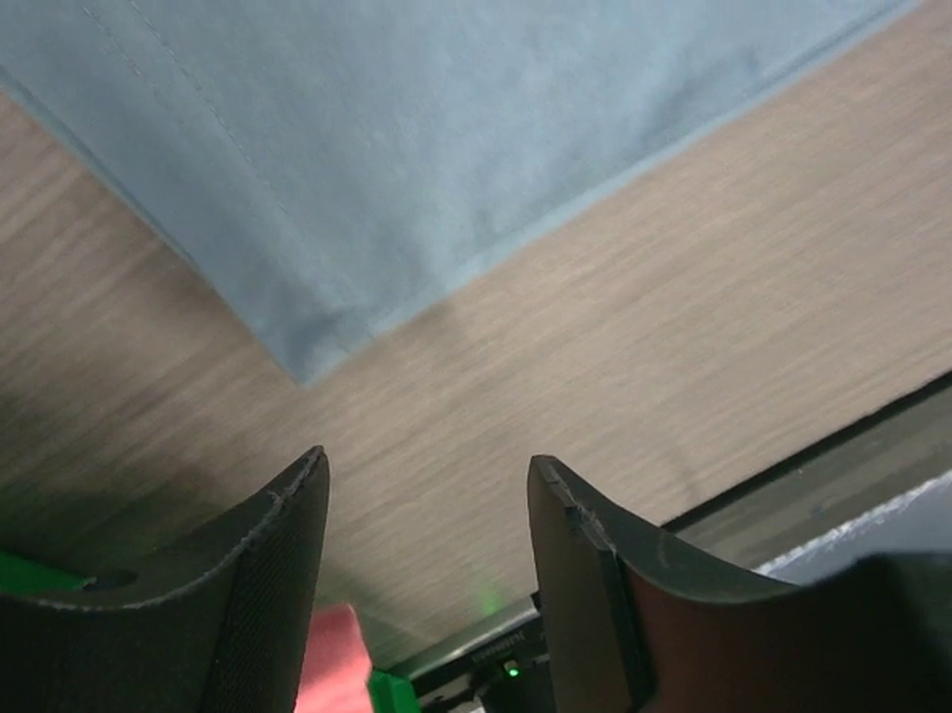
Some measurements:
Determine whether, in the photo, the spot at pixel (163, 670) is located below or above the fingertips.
Below

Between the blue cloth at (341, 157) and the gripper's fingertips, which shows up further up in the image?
The blue cloth at (341, 157)

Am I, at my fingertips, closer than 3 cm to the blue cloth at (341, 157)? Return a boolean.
False

